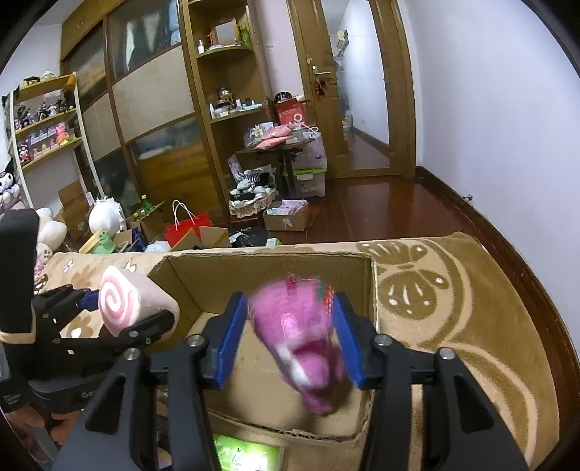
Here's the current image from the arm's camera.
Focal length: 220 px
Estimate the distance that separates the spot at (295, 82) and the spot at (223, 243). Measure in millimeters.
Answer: Somewhere around 1388 mm.
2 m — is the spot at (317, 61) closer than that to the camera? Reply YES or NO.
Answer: YES
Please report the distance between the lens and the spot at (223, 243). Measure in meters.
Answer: It's about 0.857 m away.
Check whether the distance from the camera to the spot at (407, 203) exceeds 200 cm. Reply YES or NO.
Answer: NO
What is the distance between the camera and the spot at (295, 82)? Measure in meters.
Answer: Looks like 1.414 m.
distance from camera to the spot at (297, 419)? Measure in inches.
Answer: Around 6.5 in.
